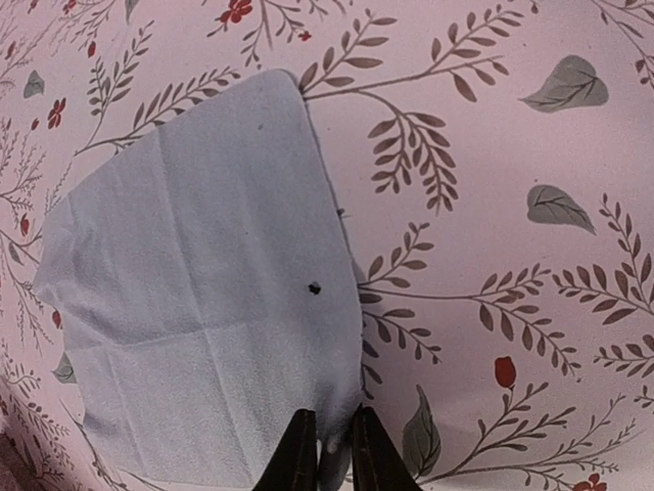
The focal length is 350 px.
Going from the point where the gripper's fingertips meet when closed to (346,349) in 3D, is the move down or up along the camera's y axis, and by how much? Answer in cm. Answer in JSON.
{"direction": "up", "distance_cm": 2.3}

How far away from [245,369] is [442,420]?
0.06m

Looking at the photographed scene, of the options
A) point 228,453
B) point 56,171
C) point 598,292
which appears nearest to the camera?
point 598,292

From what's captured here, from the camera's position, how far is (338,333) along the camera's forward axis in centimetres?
9.6

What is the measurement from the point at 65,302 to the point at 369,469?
0.14 m

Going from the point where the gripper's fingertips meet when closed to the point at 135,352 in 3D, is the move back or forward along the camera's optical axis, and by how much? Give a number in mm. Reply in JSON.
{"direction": "forward", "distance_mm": 20}

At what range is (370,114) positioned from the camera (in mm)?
95

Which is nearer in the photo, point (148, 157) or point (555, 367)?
point (555, 367)

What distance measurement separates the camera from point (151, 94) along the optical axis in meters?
0.11

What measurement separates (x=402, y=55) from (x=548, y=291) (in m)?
0.08

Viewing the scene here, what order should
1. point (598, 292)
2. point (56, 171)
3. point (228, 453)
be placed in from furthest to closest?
1. point (56, 171)
2. point (228, 453)
3. point (598, 292)

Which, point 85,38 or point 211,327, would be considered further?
point 85,38

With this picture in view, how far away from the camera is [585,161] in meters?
0.08

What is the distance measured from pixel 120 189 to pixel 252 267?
0.07 meters

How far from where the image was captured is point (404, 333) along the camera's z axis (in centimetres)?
9.2

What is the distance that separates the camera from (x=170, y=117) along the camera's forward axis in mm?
111

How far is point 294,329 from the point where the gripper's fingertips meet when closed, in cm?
3.0

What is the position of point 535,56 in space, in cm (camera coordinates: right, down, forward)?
(6.3, -5.7, 8.3)

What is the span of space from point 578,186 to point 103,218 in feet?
0.54

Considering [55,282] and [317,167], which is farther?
[55,282]

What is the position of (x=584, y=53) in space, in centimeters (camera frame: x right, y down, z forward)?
(8.1, -6.0, 7.9)

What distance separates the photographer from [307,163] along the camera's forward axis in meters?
0.10

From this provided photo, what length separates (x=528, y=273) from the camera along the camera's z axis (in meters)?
0.08

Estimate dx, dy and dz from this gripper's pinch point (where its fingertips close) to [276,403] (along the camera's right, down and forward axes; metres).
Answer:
(-0.018, -0.002, 0.007)

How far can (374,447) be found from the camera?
7.0cm

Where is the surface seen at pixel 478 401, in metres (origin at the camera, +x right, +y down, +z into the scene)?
(0.043, 0.045, 0.087)

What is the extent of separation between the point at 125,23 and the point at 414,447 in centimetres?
20.5
